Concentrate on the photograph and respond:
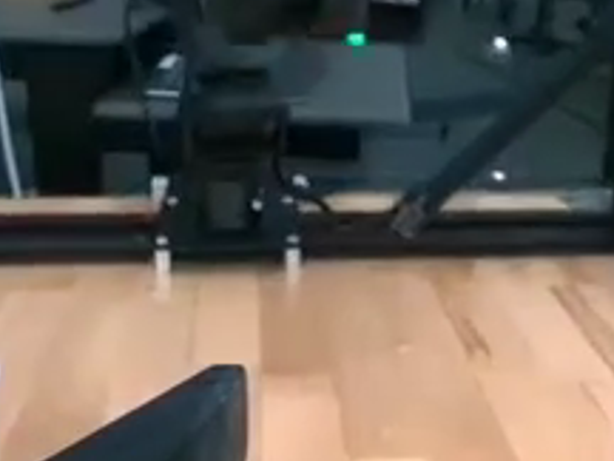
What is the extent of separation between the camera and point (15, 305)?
2.306ft

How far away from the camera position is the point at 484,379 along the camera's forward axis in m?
0.59

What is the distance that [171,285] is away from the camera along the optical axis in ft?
2.43

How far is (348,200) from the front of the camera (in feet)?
2.88

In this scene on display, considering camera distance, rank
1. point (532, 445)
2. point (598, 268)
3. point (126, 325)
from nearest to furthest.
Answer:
1. point (532, 445)
2. point (126, 325)
3. point (598, 268)

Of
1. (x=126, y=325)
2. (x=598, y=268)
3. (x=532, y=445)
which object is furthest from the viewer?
(x=598, y=268)

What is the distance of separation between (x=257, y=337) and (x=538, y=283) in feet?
0.82

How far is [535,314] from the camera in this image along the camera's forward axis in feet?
2.27

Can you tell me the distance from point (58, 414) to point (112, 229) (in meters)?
0.28

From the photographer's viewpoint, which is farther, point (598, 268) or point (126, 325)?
point (598, 268)

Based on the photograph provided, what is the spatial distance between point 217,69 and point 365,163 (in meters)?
0.37

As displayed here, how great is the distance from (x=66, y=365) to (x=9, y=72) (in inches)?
22.01

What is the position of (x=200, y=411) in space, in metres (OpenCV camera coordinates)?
(-0.010, 0.018, 0.091)

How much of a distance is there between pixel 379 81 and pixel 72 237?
21.89 inches

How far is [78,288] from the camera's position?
733 mm

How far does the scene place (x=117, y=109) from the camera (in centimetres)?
107.4

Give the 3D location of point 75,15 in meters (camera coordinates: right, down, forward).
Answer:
(-0.279, -0.262, 1.167)

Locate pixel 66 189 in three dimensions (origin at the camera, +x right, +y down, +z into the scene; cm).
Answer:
(-27.7, -4.8, 111.7)

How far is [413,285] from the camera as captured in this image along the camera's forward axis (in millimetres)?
744

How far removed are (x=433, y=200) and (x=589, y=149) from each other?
160mm

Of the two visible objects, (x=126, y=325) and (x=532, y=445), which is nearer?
(x=532, y=445)

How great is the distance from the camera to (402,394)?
1.891 feet
